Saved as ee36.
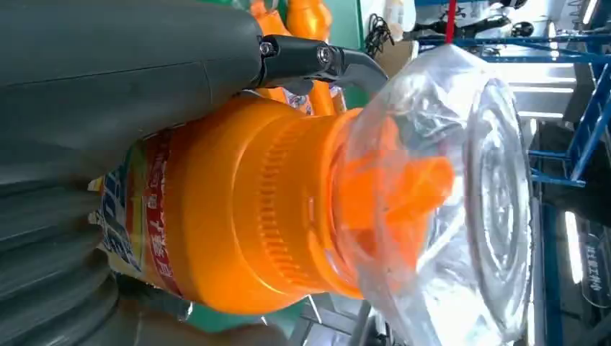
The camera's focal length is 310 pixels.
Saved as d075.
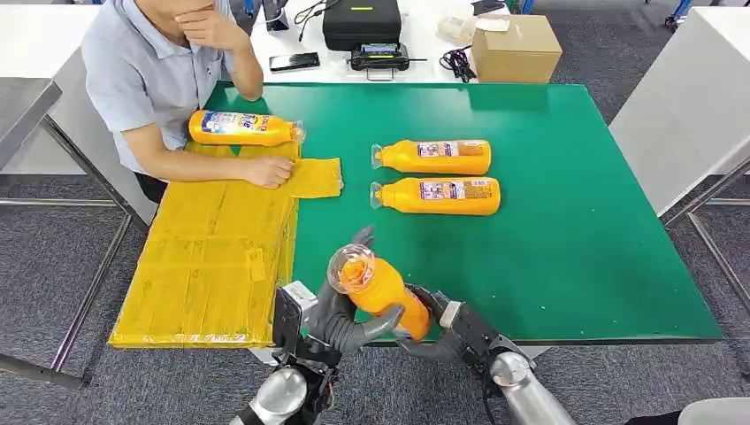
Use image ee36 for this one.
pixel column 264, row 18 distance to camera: 37.5cm
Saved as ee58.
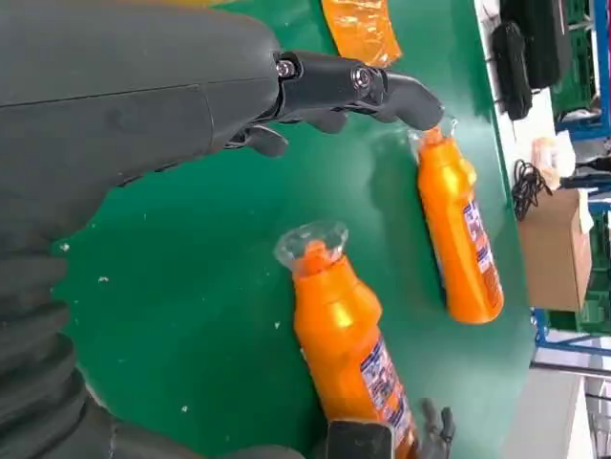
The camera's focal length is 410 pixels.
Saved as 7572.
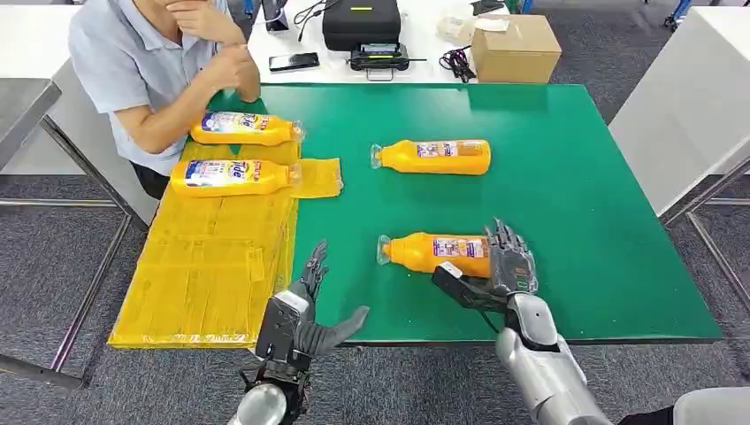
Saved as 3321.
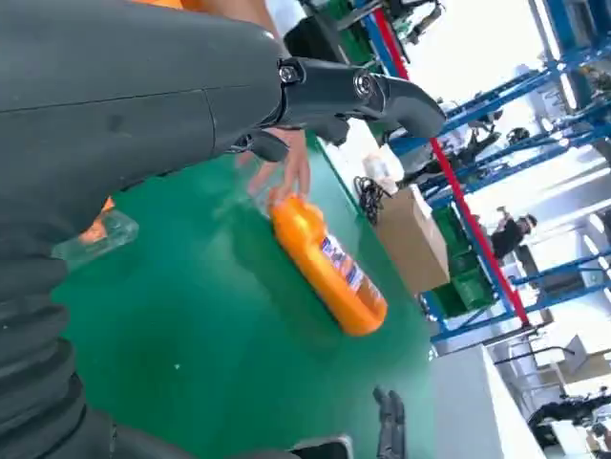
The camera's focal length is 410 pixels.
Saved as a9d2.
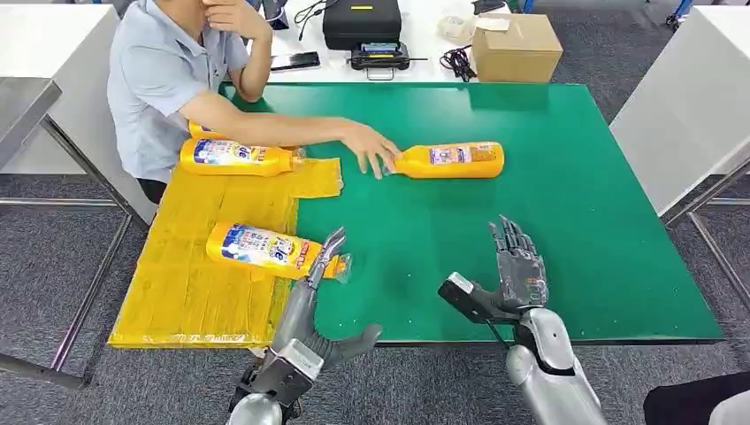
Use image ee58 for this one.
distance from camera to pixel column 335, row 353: 33.1cm
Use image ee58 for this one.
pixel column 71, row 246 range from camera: 23.8cm
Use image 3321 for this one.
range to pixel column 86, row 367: 31.1cm
